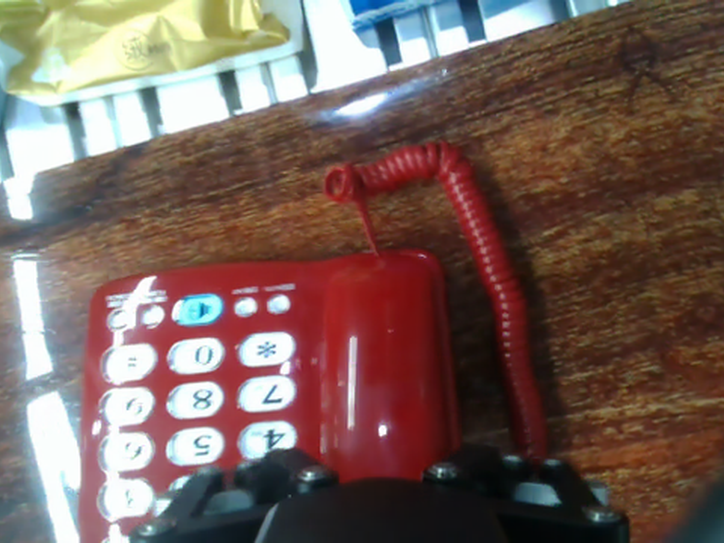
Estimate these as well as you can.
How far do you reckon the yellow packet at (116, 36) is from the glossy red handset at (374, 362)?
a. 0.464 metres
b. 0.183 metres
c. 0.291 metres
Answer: b
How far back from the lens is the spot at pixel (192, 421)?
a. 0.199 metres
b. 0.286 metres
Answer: b
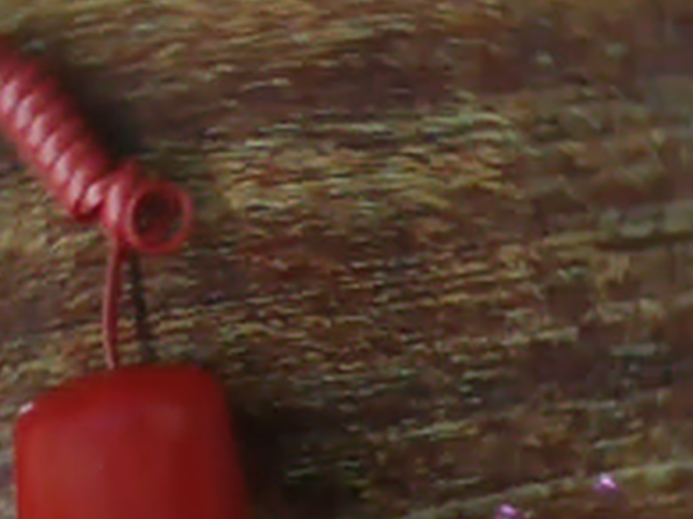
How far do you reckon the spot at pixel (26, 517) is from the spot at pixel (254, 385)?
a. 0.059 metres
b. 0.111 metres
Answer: a
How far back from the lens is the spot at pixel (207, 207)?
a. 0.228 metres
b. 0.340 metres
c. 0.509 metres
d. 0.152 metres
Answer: b
